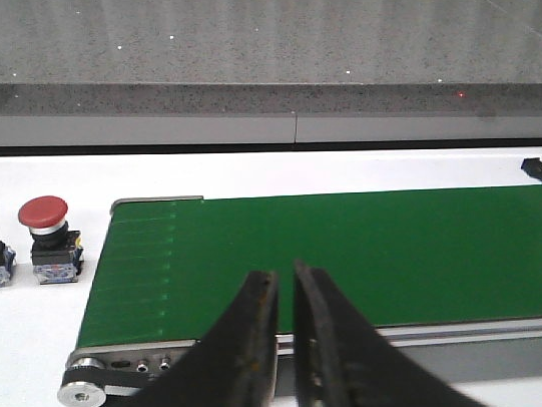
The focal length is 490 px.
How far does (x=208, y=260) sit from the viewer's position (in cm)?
38.3

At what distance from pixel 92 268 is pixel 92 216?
78 millimetres

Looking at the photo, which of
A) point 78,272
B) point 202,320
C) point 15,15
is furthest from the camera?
point 15,15

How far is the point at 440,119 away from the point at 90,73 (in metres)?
0.435

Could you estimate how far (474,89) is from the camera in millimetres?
588

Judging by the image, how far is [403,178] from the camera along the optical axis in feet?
1.934

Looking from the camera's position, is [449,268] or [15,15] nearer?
[449,268]

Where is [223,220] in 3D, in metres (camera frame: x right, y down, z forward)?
(-0.040, 0.014, 0.420)

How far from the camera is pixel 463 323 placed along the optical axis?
34.0cm

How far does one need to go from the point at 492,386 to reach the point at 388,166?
0.297m

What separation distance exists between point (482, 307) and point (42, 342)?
33.9cm

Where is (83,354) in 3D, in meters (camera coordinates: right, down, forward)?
(-0.116, 0.093, 0.312)

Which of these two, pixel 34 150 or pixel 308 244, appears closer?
pixel 308 244

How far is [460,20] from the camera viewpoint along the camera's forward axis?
76.9 centimetres

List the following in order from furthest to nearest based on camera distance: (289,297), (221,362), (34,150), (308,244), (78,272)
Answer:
1. (34,150)
2. (78,272)
3. (308,244)
4. (289,297)
5. (221,362)

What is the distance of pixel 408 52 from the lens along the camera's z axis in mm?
655

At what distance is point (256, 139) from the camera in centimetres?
63.1

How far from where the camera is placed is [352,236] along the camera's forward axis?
1.328 feet

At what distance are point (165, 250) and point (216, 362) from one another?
32.4 cm

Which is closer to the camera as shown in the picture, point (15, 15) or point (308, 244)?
point (308, 244)

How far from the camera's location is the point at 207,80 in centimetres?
57.7

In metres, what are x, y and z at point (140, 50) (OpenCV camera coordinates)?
(-0.171, -0.201, 0.647)

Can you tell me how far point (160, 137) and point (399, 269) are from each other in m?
0.367
